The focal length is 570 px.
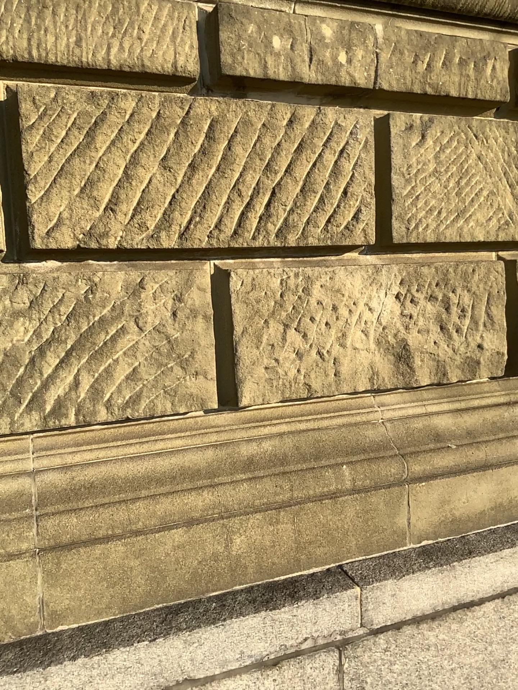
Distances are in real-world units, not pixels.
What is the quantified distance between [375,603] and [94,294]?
126 centimetres

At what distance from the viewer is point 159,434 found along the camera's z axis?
1812mm

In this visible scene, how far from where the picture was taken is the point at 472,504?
2053 millimetres

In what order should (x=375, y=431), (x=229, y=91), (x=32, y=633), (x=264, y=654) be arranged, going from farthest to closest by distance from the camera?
(x=375, y=431), (x=229, y=91), (x=264, y=654), (x=32, y=633)

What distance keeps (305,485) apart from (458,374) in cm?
76

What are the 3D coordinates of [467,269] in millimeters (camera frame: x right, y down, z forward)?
(767, -250, 2104)

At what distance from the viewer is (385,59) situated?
191 cm

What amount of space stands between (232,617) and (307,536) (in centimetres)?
36

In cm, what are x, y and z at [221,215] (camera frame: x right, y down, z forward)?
(-11, -37, 176)

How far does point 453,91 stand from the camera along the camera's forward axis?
6.64 feet

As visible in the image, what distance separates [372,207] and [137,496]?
1.20 metres

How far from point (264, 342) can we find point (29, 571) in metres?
0.93

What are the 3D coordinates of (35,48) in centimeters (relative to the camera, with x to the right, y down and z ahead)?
(-61, -79, 156)

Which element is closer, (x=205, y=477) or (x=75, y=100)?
(x=75, y=100)

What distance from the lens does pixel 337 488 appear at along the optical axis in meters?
1.85

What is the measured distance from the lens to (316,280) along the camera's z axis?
74.8 inches

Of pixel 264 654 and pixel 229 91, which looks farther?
pixel 229 91

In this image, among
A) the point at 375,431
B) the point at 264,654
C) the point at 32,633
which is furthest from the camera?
the point at 375,431

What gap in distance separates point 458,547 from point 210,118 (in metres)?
1.60

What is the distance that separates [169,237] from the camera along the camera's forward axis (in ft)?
5.60

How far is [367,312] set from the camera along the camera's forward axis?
1981 mm

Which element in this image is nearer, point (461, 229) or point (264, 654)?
point (264, 654)

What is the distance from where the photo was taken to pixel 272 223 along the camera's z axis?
182cm
